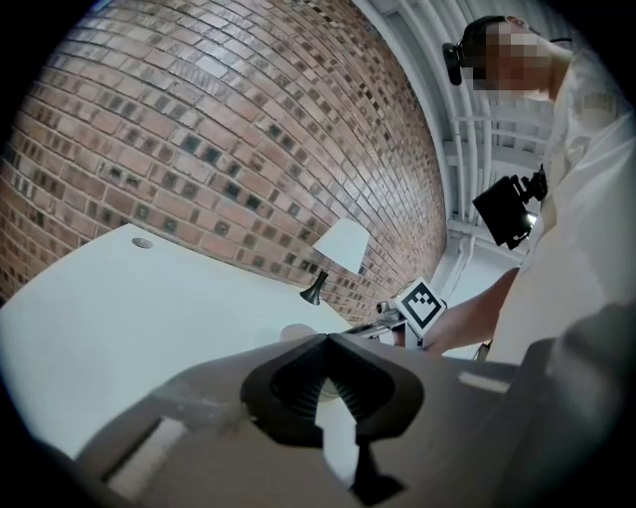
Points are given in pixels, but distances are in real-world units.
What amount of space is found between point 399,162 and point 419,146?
36.1 cm

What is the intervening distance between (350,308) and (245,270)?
771mm

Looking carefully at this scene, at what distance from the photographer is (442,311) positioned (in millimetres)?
181

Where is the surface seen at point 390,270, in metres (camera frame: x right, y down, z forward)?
(0.578, 0.113, 1.187)

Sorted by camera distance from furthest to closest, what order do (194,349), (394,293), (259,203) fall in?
1. (394,293)
2. (259,203)
3. (194,349)

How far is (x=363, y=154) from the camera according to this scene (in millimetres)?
628

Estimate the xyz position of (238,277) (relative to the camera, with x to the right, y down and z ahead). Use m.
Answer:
(-0.262, 0.065, 0.442)

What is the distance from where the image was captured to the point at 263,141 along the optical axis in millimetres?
395

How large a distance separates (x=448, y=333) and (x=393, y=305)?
106 millimetres

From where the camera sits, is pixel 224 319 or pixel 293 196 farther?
pixel 293 196

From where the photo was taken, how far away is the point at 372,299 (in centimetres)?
118.2

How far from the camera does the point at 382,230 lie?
920 mm

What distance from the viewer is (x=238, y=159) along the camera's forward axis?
1.244ft

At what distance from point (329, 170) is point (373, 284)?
85.9 cm

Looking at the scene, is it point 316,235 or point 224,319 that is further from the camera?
point 316,235

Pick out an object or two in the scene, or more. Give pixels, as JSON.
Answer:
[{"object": "case", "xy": [295, 330]}]

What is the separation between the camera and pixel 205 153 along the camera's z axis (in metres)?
0.316

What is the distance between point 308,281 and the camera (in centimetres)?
71.9
